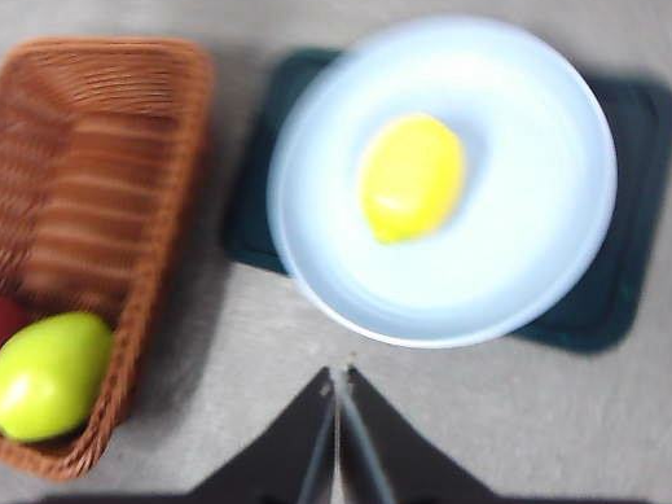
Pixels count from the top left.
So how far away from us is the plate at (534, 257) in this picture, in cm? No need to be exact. 33 cm
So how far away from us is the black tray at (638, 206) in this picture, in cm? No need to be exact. 32 cm
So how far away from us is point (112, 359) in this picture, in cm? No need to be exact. 35 cm
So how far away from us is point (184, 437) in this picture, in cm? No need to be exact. 38 cm
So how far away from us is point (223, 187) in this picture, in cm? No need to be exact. 43 cm
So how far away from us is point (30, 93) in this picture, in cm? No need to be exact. 45 cm
